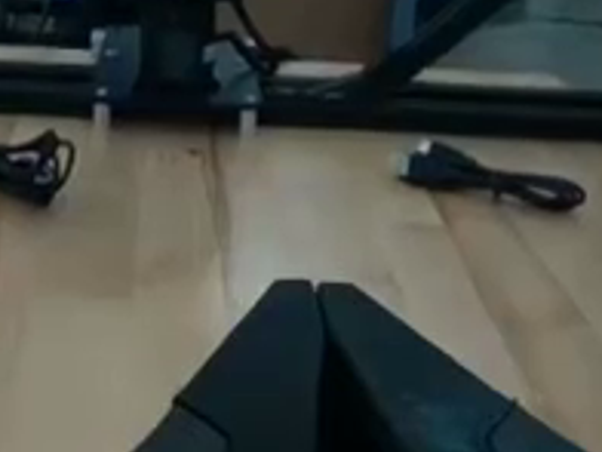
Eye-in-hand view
Input: Of the surface at x=35, y=275 and the surface at x=238, y=186, which lies nearer to the camera? Tell me briefly.
Output: the surface at x=35, y=275
Input: The surface at x=468, y=226 — depth, in millimeters? Tell me briefly.
Output: 624mm or so.
Input: Say the depth of the surface at x=431, y=192. Use millimeters. Tell me briefly.
Output: Close to 673mm.
Input: Tell me the distance from the camera to the surface at x=336, y=339. Use millimeters. Tell me briefly.
Output: It's roughly 90mm from the lens.
Input: Where along the depth axis is the surface at x=265, y=247, counting from the camera, in millimeters? Tell me briefly.
Output: It's about 567mm away.
Input: For this image, determine the depth of the surface at x=256, y=450. Use millimeters. Tell me briefly.
Output: 69mm from the camera.
Input: distance between the surface at x=468, y=226 and the surface at x=265, y=247, in millimeters? Tell me briefly.
Output: About 136mm.
